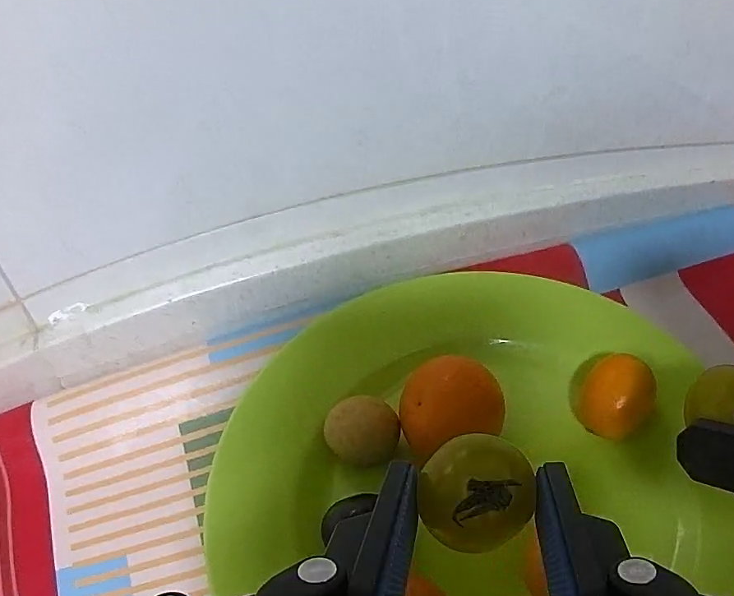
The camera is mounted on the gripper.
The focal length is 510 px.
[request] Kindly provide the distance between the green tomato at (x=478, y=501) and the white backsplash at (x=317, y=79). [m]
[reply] About 0.155 m apart.
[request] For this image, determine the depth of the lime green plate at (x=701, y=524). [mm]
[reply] Its depth is about 145 mm.
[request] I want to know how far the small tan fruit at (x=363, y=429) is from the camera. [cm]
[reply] It's roughly 17.6 cm from the lens.
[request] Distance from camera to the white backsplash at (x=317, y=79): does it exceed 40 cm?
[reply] No.
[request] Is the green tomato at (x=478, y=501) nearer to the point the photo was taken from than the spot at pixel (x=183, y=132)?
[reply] Yes.
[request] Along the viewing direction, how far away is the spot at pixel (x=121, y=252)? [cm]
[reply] I'd say 20.1 cm.
